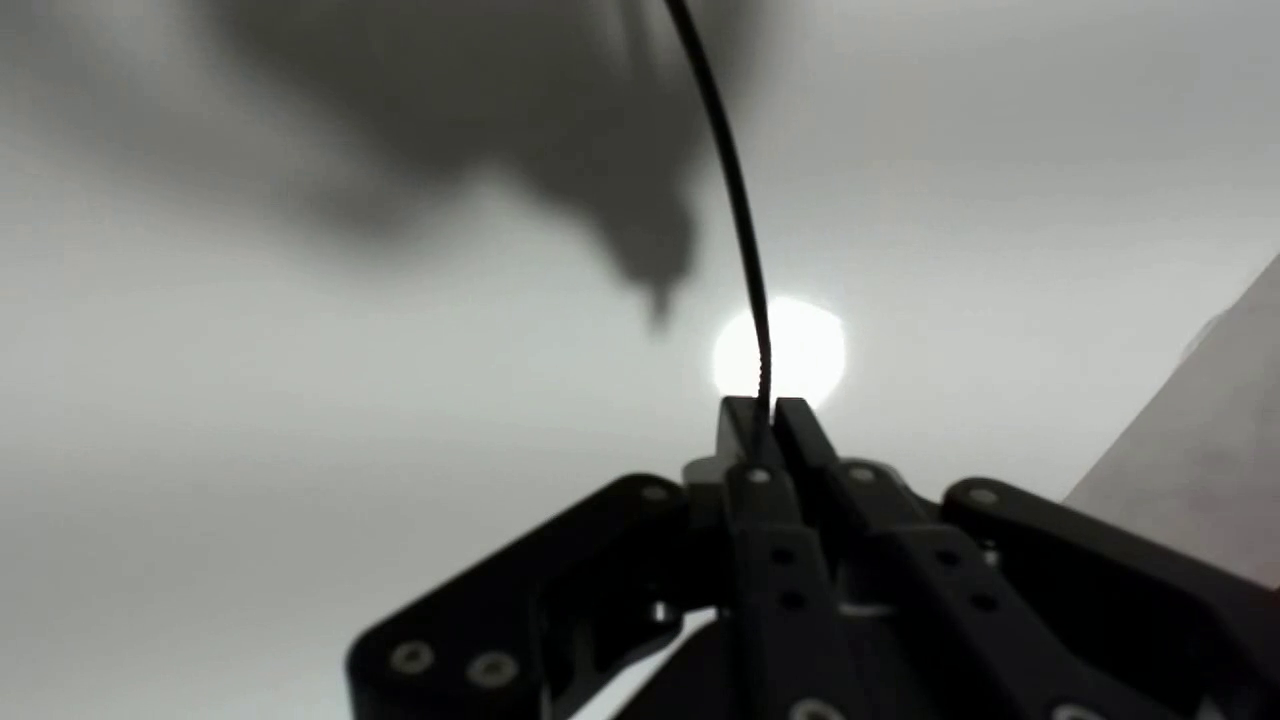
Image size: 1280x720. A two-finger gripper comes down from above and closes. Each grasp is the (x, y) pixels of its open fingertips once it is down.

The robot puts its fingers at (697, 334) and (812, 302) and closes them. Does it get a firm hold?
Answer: Yes

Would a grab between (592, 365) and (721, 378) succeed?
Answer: No

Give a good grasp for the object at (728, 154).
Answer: [[682, 293], [811, 317]]

